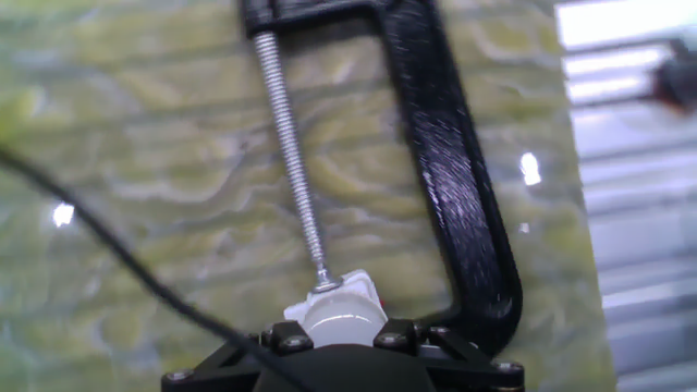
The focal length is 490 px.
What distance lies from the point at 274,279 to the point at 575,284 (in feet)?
0.688

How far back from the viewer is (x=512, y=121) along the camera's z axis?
347mm

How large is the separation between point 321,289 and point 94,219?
0.555 ft

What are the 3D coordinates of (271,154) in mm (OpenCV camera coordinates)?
(-56, -26, 346)

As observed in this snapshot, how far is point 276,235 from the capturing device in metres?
0.344

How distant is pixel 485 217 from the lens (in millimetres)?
333

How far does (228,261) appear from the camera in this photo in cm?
34.4

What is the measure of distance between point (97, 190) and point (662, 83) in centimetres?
40.5

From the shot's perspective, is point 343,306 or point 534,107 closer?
point 343,306

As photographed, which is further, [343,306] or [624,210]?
[624,210]

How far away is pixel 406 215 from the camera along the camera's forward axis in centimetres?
34.6

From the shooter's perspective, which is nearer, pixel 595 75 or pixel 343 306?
pixel 343 306

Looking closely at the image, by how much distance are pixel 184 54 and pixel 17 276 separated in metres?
0.192

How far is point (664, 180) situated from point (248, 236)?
0.296m

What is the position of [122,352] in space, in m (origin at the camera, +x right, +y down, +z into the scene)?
(-0.159, 0.111, 0.342)

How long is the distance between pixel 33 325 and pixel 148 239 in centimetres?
9.9

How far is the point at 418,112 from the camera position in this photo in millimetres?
334

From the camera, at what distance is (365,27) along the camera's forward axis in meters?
0.348

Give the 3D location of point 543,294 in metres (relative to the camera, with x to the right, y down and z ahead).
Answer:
(0.134, 0.072, 0.344)

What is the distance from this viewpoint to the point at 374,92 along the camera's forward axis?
13.66 inches

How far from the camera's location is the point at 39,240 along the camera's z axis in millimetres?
344
